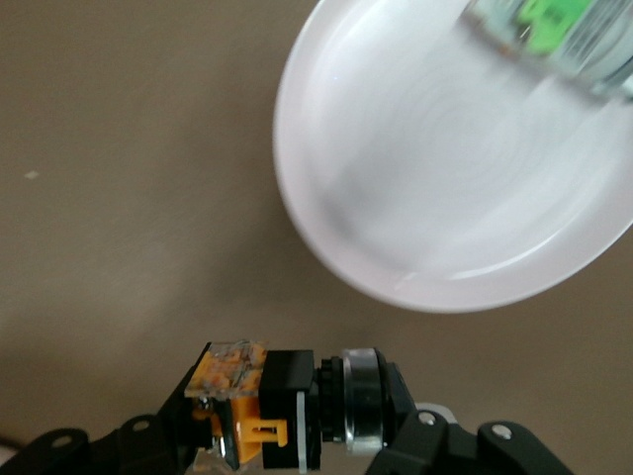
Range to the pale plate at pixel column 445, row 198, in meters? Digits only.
0.204

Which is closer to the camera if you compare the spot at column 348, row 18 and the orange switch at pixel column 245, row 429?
orange switch at pixel column 245, row 429

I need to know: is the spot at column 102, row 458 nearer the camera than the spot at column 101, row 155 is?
yes

